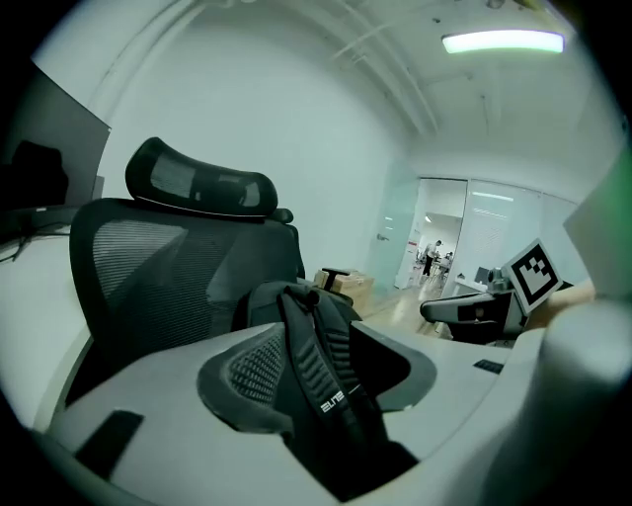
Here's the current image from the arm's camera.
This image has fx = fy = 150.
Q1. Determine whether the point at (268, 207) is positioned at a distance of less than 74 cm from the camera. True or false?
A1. True

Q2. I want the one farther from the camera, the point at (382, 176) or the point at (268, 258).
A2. point at (382, 176)

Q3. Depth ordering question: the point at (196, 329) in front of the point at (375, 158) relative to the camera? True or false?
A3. True

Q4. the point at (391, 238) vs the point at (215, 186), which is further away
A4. point at (391, 238)

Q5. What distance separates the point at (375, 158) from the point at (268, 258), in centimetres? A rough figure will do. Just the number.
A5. 244

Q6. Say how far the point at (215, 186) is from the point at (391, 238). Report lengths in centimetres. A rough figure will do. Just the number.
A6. 281

